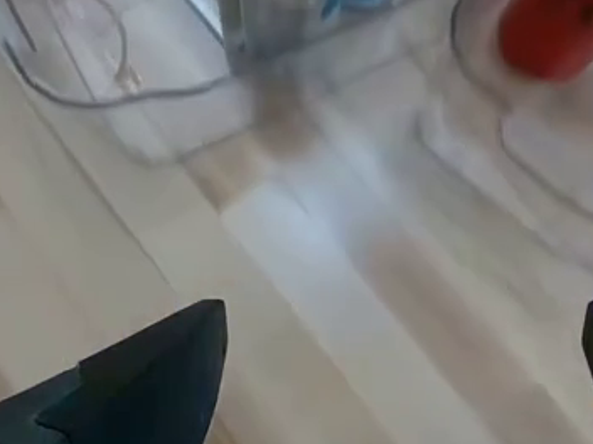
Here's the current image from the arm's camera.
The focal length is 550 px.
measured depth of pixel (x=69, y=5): 342mm.
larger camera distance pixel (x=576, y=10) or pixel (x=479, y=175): Pixel (x=479, y=175).
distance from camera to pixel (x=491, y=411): 302mm.
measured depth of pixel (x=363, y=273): 315mm.
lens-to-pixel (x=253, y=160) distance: 327mm.
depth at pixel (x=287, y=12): 278mm.
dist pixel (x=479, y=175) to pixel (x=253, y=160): 138mm.
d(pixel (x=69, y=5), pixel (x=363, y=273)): 236mm.
